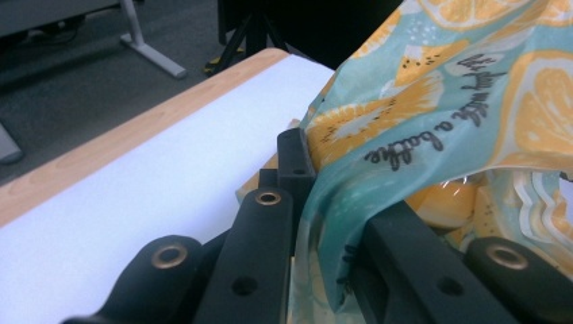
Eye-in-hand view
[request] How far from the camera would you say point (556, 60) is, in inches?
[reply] Estimated at 3.4 in.
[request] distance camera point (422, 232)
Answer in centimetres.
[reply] It's roughly 6.4 cm from the lens.
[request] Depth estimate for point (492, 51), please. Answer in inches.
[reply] Roughly 3.5 in from the viewpoint.
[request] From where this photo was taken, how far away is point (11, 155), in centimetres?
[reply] Its depth is about 107.8 cm.
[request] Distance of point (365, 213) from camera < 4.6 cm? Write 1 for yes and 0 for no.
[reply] 0
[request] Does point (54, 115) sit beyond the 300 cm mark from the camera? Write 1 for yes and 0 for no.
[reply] 0
